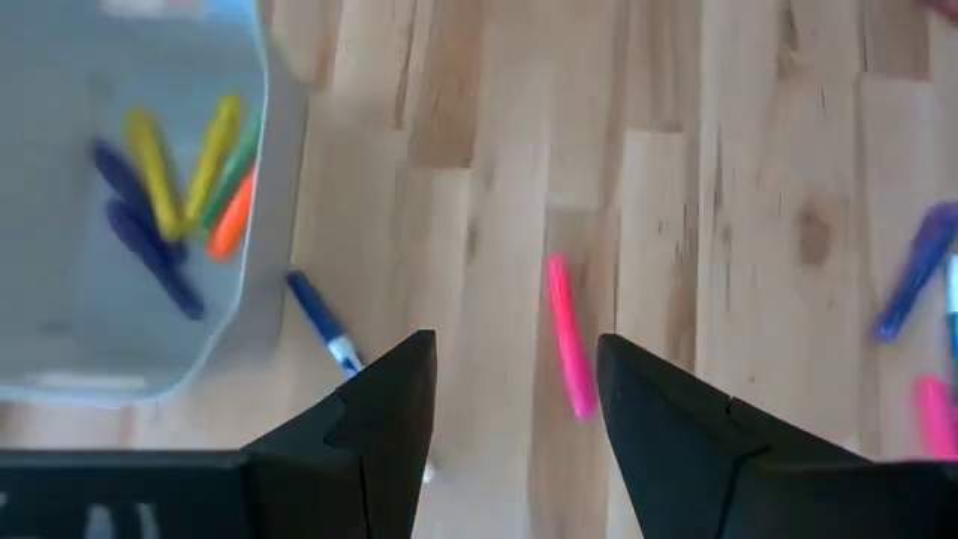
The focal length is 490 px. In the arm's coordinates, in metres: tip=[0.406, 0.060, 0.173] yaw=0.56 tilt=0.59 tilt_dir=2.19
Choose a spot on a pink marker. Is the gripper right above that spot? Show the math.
Pink marker: at (580, 382)
Spot straight below the gripper: (515, 378)
Gap right in the image: about 0.034 m
Gap up in the image: about -0.002 m
Image right, in the arm's axes = (cos(yaw), sin(yaw)) = (cos(0.56), sin(0.56)) = (0.847, 0.531)
Image up, in the arm's axes = (-sin(yaw), cos(yaw)) = (-0.531, 0.847)
Move = gap right * image right + gap up * image up = 0.034 * (0.847, 0.531) + (-0.002) * (-0.531, 0.847) = (0.030, 0.016) m
Target = tip + move = (0.406, 0.060) + (0.030, 0.016) = (0.436, 0.076) m
Distance to move = sqrt(0.030^2 + 0.016^2) = 0.034 m
Lined up (within 0.02 m)? 0.034 >= 0.02, so no
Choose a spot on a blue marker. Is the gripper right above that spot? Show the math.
Blue marker: at (340, 346)
Spot straight below the gripper: (515, 378)
Gap right in the image: about -0.094 m
Gap up in the image: about 0.018 m
Image right, in the arm's axes = (cos(yaw), sin(yaw)) = (cos(0.56), sin(0.56)) = (0.847, 0.531)
Image up, in the arm's axes = (-sin(yaw), cos(yaw)) = (-0.531, 0.847)
Move = gap right * image right + gap up * image up = -0.094 * (0.847, 0.531) + 0.018 * (-0.531, 0.847) = (-0.089, -0.035) m
Target = tip + move = (0.406, 0.060) + (-0.089, -0.035) = (0.317, 0.025) m
Distance to move = sqrt((-0.089)^2 + (-0.035)^2) = 0.096 m
Lined up (within 0.02 m)? 0.096 >= 0.02, so no
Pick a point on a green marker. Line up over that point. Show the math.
Green marker: at (241, 162)
Spot straight below the gripper: (515, 378)
Gap right in the image: about -0.157 m
Gap up in the image: about 0.124 m
Image right, in the arm's axes = (cos(yaw), sin(yaw)) = (cos(0.56), sin(0.56)) = (0.847, 0.531)
Image up, in the arm's axes = (-sin(yaw), cos(yaw)) = (-0.531, 0.847)
Move = gap right * image right + gap up * image up = -0.157 * (0.847, 0.531) + 0.124 * (-0.531, 0.847) = (-0.199, 0.022) m
Target = tip + move = (0.406, 0.060) + (-0.199, 0.022) = (0.207, 0.082) m
Distance to move = sqrt((-0.199)^2 + 0.022^2) = 0.200 m
Lined up before the move (within 0.02 m)? 0.200 >= 0.02, so no
